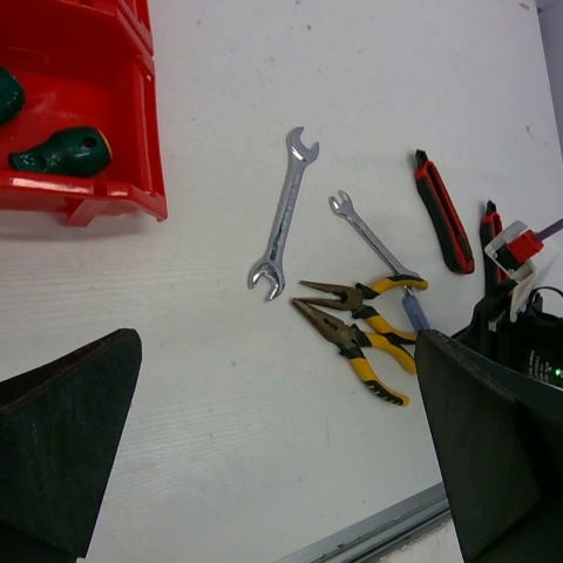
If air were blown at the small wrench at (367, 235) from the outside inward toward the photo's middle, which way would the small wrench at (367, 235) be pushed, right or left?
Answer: left
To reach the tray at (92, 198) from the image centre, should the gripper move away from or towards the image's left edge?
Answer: towards
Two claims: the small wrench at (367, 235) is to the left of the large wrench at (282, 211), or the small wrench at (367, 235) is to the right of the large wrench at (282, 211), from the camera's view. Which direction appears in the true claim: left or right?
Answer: right
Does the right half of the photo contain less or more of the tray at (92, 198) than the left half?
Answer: less
